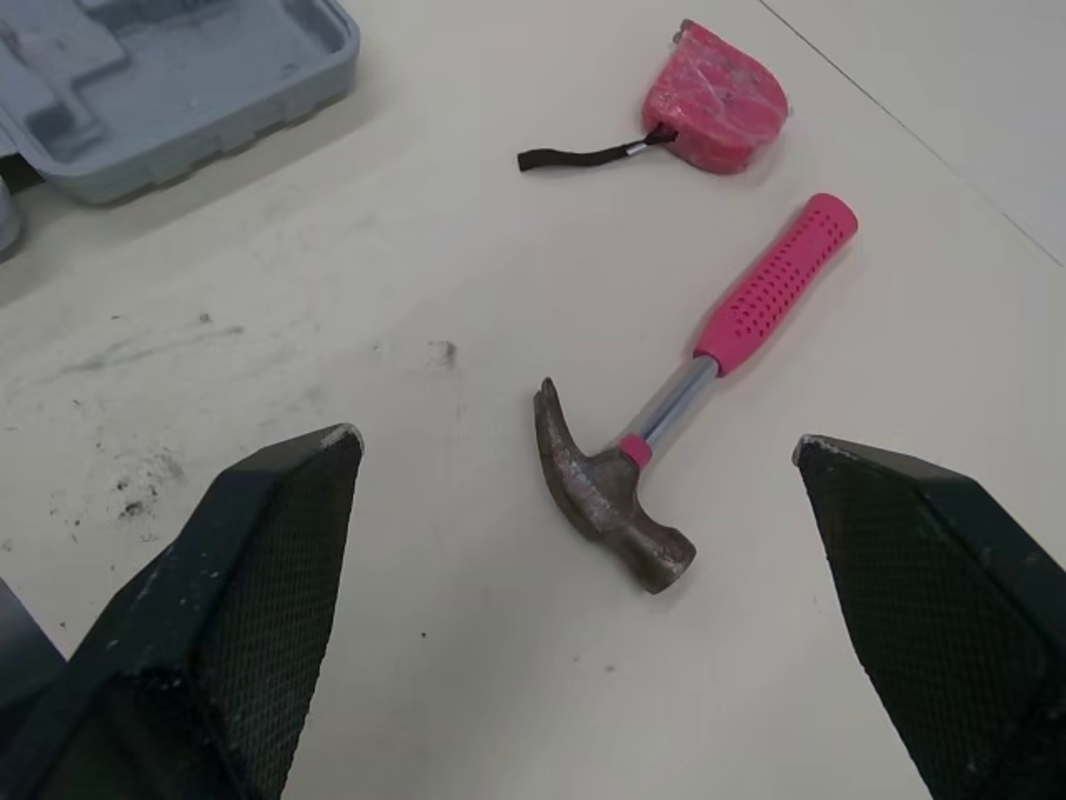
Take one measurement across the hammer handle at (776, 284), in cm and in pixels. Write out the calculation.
Actual size ≈ 2.0 cm
Edges: (754, 267), (796, 301)
Size in the image = √((796 - 754)² + (301 - 267)²) = 54 px
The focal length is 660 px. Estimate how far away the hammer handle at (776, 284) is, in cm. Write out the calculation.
Distance = focal length × actual size / size in the image = 660 × 2.0 / 54 = 24.4 cm
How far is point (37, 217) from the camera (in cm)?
20.8
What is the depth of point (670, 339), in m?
0.240
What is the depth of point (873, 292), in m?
0.264
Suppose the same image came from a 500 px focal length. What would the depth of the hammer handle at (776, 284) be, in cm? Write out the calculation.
Distance = focal length × actual size / size in the image = 500 × 2.0 / 54 = 18.5 cm
